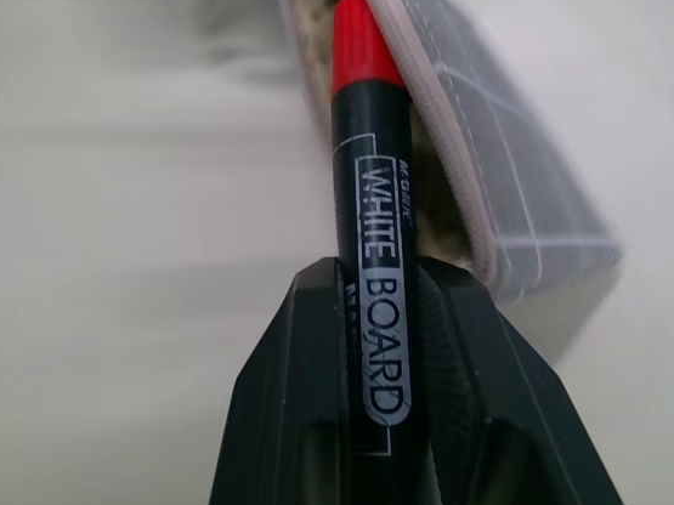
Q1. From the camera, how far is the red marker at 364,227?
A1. 3.5in

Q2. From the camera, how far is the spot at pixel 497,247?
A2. 4.0in

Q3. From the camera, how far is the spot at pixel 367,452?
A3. 3.0in

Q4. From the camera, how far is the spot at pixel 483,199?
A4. 3.9in

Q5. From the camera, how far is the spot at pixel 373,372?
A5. 3.1in

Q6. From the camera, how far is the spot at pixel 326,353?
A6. 2.6in

